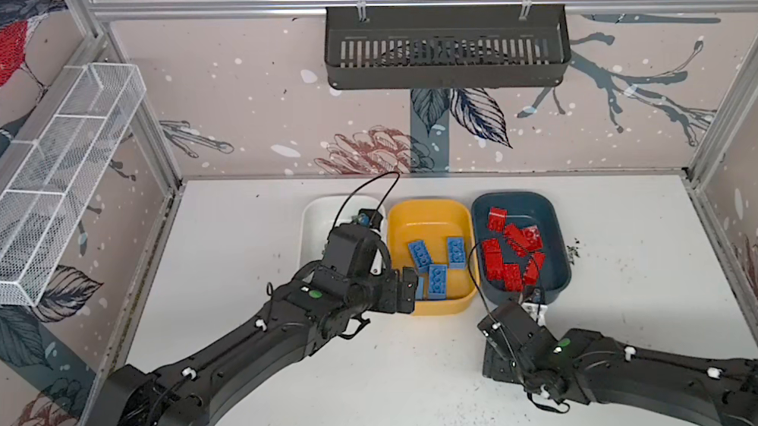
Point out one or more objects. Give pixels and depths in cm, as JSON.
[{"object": "white wire mesh basket", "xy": [10, 260], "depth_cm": 70.7}, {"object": "black wire shelf basket", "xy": [404, 48], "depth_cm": 108.1}]
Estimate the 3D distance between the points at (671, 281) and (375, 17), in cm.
73.6
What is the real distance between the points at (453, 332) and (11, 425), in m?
0.683
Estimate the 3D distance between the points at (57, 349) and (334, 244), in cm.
54.2
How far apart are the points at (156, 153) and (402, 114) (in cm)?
53.9
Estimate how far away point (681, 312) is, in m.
1.012
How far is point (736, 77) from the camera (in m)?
1.079
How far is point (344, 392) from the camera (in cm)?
91.9
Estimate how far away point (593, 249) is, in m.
1.106
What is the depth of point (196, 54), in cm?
104.7
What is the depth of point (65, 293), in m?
0.916
